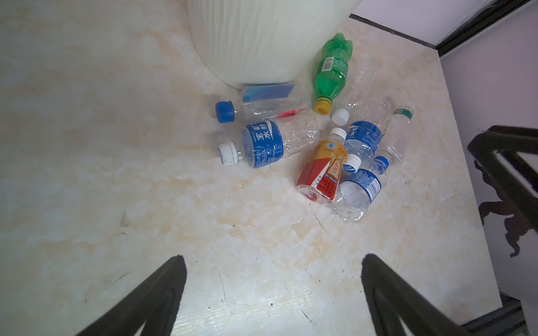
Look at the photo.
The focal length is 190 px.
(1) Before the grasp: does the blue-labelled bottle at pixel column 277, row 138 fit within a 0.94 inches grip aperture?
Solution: No.
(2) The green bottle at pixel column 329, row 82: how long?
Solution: Approx. 16 centimeters.
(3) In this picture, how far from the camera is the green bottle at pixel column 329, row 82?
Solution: Approx. 36 centimeters.
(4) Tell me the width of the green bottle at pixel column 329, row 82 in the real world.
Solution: Approx. 5 centimeters.
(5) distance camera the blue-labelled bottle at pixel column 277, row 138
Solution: Approx. 28 centimeters.
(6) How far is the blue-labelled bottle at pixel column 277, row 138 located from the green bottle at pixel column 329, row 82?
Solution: Approx. 17 centimeters.
